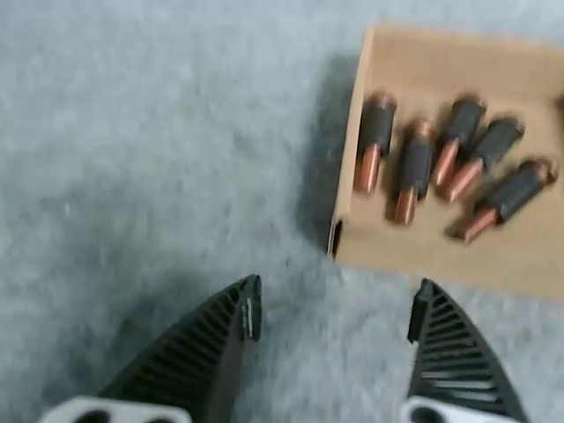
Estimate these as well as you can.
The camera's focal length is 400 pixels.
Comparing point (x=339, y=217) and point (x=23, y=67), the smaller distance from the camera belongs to point (x=339, y=217).
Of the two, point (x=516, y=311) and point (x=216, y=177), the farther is point (x=216, y=177).
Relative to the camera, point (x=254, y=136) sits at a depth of 241 mm.
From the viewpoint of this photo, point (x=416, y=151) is 220 mm away.
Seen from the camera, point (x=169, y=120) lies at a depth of 248 mm.
